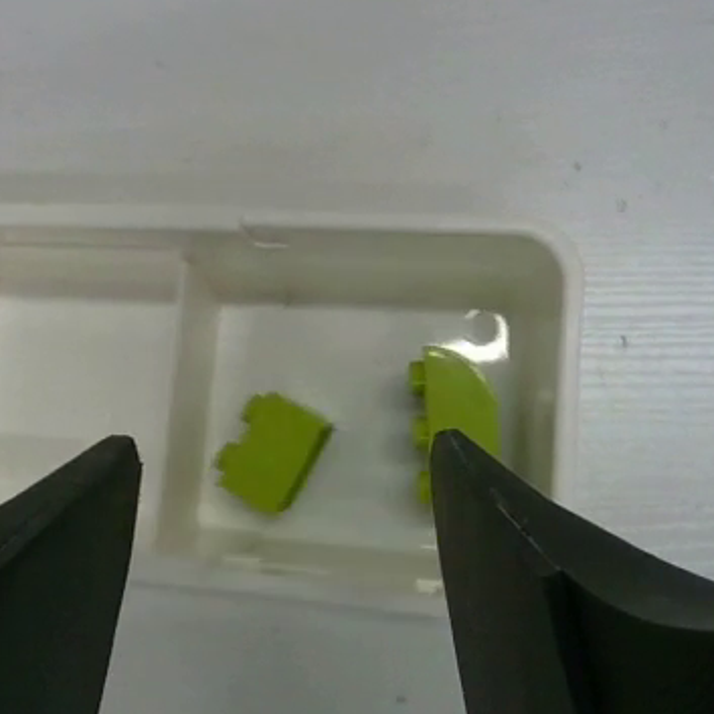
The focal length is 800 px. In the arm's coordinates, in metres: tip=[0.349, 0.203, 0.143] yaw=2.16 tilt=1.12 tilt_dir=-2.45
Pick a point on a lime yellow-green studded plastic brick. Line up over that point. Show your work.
Lime yellow-green studded plastic brick: at (263, 468)
Going straight down, the gripper lands at: (370, 485)
Error right in the picture: about -0.026 m
Error up in the picture: about 0.004 m
Picture right, in the arm's axes = (cos(yaw), sin(yaw)) = (cos(2.16), sin(2.16)) = (-0.556, 0.831)
Picture up, in the arm's axes = (-sin(yaw), cos(yaw)) = (-0.831, -0.556)
Move = error right * picture right + error up * picture up = -0.026 * (-0.556, 0.831) + 0.004 * (-0.831, -0.556) = (0.011, -0.024) m
New position = tip + move = (0.349, 0.203) + (0.011, -0.024) = (0.360, 0.179) m
Distance to move = sqrt(0.011^2 + (-0.024)^2) = 0.026 m
Lined up before the move (within 0.02 m)? 0.026 >= 0.02, so no
